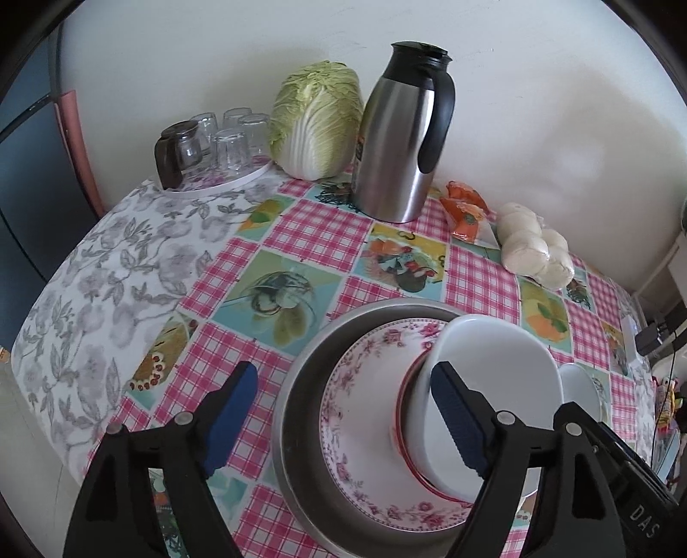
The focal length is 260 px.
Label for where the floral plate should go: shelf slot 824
Prompt: Report the depth value at the tablecloth located at [308, 231]. Report lengths in m. Leave out the unit.
Response: 0.352

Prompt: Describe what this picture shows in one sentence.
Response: A black gripper reaches over a patterned table where bowls and a floral plate sit in a round metal basin, with drinking glasses, a cabbage and a flask behind them.

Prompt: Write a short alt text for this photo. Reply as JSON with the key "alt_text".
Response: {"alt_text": "A robot gripper over a table set with dishes in a metal basin, a steel flask, glasses and a cabbage"}

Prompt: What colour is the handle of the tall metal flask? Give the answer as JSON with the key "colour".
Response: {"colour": "black"}

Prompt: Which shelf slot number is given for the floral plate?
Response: The floral plate should go in shelf slot 824.

